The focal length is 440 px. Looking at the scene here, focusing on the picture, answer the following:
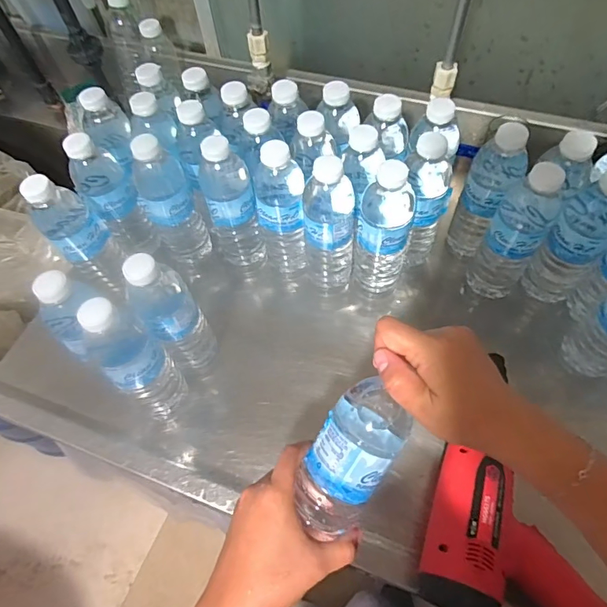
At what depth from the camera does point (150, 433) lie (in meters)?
0.546

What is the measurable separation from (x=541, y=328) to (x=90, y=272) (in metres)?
0.620

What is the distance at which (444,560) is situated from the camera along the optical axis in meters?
0.399

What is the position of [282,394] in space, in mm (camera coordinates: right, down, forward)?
(-26, 113, 550)

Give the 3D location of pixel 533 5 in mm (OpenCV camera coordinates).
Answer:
(307, -399, 593)

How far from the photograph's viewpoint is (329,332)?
587 millimetres

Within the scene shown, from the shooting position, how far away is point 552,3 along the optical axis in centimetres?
58.9

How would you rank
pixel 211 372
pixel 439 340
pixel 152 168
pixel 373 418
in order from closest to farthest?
pixel 439 340 < pixel 373 418 < pixel 152 168 < pixel 211 372

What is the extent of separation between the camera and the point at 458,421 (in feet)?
0.978

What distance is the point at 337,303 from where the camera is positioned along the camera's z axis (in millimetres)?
625

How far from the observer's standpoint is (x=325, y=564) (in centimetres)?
32.3

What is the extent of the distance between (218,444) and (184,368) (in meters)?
0.107

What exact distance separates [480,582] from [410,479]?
132 millimetres

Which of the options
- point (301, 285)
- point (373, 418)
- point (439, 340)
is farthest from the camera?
point (301, 285)

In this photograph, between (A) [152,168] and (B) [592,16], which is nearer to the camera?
(A) [152,168]

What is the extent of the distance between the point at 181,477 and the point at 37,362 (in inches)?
10.63

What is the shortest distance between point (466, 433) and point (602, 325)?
0.265m

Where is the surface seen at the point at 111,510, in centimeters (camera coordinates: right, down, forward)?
(-58.1, 62.6, 134.1)

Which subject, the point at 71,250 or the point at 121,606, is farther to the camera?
the point at 121,606

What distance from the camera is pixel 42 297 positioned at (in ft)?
1.352

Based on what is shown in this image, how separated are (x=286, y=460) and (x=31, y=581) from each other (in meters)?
1.323

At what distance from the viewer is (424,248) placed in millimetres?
633

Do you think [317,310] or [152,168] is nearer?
[152,168]
